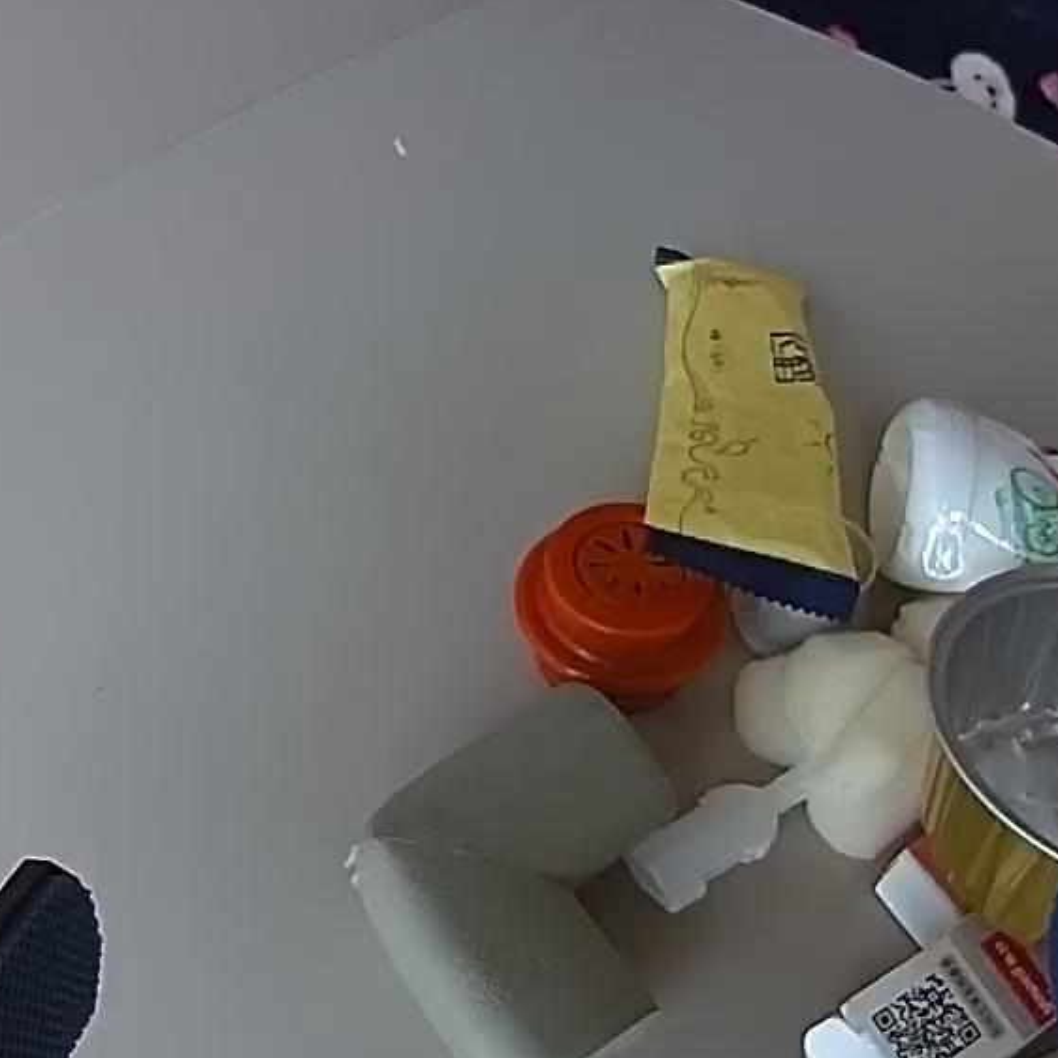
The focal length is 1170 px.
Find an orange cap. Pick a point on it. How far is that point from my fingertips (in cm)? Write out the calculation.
Where the fingertips would meet: at (577, 879), depth ≈ 13.1 cm
Orange cap: at (622, 622), depth ≈ 22.6 cm
Forward = object depth − fingertip depth = 22.6 − 13.1 = 9.5 cm
Right of the fingertips ≈ 0.8 cm
Down from the fingertips ≈ -2.6 cm
Total distance = √(forward² + right² + down²) = √(9.5² + 0.8² + (-2.6)²) = 9.9 cm
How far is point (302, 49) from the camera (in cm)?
39.2
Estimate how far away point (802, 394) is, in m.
0.27
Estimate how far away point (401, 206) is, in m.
0.36
